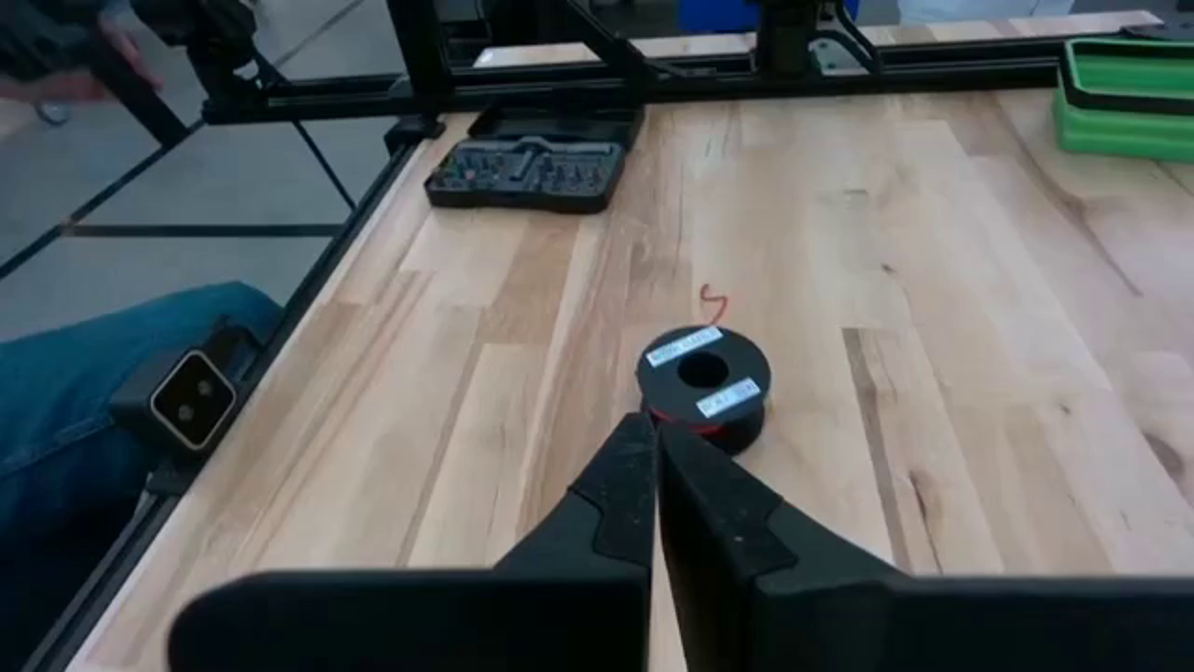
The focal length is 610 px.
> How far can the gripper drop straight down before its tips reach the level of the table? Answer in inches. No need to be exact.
7 in
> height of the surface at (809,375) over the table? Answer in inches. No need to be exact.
0 in
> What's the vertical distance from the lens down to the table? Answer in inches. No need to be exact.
11 in
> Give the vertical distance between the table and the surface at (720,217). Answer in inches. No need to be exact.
0 in
